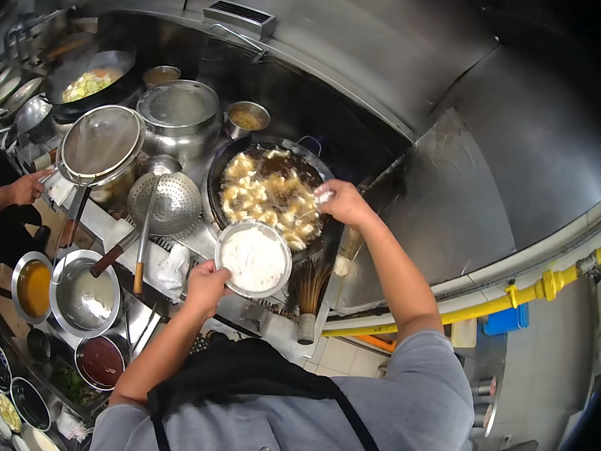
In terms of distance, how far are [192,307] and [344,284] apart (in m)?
0.552

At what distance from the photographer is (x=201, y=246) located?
66.2 centimetres

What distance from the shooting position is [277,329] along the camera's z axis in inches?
23.91

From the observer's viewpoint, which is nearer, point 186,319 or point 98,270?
point 186,319

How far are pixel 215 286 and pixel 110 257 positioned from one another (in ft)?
0.977

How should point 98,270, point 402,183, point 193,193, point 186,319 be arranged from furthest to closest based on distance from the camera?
1. point 402,183
2. point 193,193
3. point 98,270
4. point 186,319

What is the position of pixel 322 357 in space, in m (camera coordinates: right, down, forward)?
(0.173, 0.899, 1.405)

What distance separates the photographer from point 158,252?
542 millimetres

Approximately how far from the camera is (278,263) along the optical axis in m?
0.492

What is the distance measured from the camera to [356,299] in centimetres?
66.6

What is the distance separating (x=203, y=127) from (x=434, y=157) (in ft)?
2.562

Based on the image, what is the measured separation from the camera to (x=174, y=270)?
0.497 m

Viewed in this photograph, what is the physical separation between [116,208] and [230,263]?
476 mm

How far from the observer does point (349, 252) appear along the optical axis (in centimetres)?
84.6

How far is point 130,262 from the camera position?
503 mm

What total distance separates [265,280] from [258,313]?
0.641 ft

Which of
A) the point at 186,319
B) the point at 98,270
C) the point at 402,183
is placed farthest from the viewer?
the point at 402,183

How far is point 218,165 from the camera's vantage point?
64.0cm

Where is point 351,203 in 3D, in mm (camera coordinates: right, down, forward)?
(92, -40, 412)

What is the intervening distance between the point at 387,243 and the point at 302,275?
388mm

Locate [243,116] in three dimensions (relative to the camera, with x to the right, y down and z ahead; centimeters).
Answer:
(-22.3, -45.1, 85.3)
